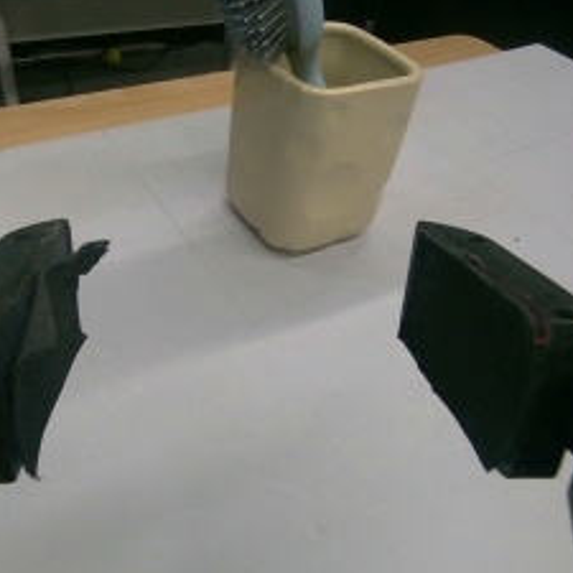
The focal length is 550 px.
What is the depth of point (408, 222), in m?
0.376
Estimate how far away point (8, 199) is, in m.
0.360
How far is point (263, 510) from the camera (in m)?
0.229
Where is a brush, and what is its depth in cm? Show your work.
Location: (271, 19)
Edges: (230, 38), (319, 38)
Size in the image = 319 − 230 = 89 px
Real size ≈ 4.4 cm
Distance = focal length × real size / size in the image = 550 × 4.4 / 89 = 27.2 cm
